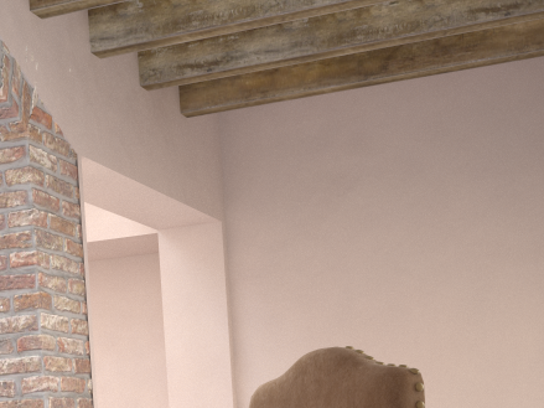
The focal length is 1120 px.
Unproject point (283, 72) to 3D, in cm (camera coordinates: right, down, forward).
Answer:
(5, -62, 584)

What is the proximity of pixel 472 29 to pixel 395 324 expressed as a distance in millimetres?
1680

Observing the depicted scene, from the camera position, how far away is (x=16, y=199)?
4.25 metres

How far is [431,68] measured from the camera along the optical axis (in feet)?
18.5

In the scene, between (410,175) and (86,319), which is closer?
(86,319)

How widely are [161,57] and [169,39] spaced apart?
0.57 m

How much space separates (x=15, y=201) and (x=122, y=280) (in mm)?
3137

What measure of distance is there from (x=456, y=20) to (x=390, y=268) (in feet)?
5.09

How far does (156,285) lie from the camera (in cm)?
727

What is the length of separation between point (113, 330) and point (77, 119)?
2.84 metres

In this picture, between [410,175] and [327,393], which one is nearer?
[327,393]

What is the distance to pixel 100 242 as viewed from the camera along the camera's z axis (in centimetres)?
675

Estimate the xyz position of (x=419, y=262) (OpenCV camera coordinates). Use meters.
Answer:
(0.78, 0.32, 6.14)

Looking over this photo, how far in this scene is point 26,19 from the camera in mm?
4400

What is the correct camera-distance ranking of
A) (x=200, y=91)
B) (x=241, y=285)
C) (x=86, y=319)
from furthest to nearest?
(x=241, y=285), (x=200, y=91), (x=86, y=319)

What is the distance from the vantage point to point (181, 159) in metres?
5.89

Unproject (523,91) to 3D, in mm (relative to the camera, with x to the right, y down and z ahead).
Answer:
(1271, -541, 6144)

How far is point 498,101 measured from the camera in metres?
6.17

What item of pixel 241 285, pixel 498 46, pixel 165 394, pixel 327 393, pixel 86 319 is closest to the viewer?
pixel 327 393

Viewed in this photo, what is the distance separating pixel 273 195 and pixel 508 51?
152 cm

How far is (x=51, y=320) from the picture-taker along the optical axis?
423cm

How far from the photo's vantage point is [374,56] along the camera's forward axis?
18.8ft

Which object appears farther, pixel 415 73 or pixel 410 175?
pixel 410 175
